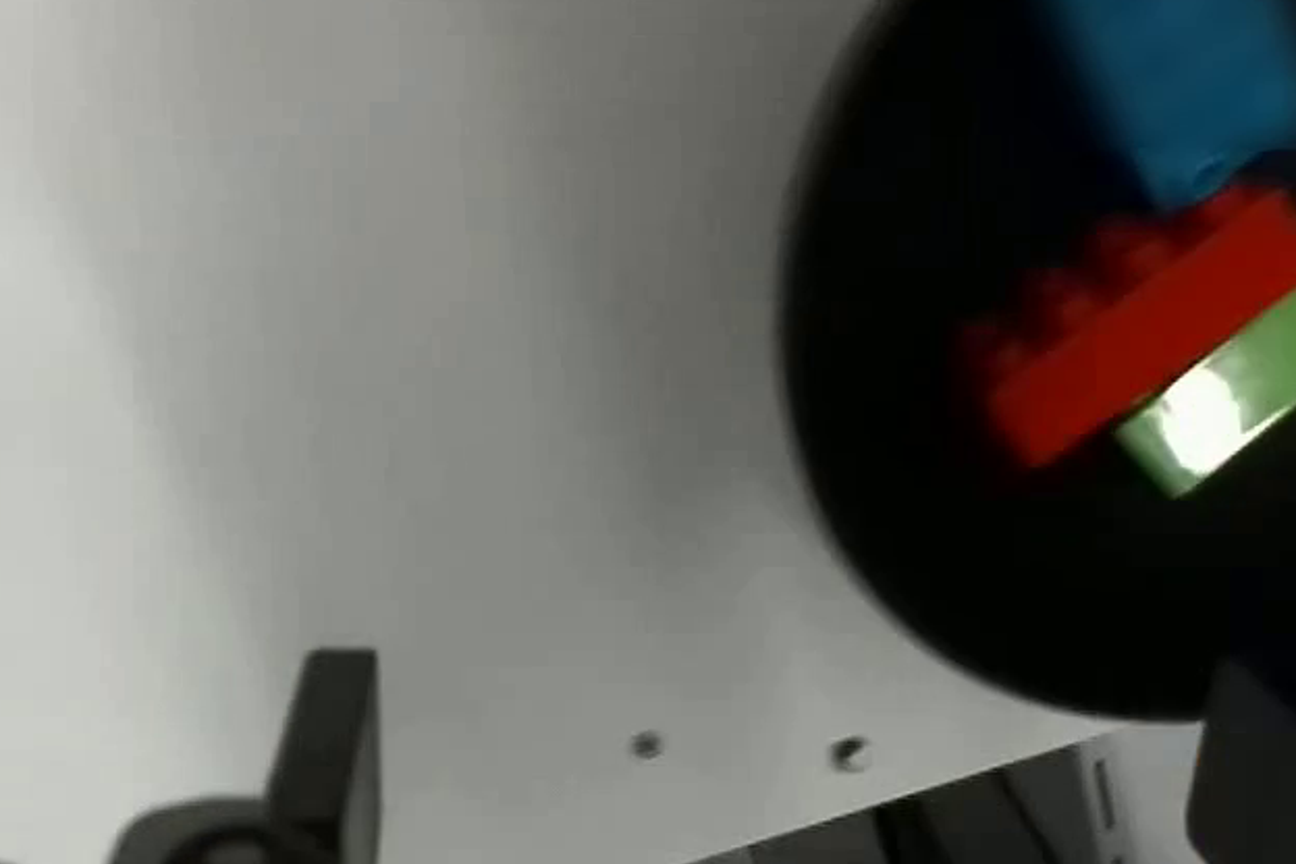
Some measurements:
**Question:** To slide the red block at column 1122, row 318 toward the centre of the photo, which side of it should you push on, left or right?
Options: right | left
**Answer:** right

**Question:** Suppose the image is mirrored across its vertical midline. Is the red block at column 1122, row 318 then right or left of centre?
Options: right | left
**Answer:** left

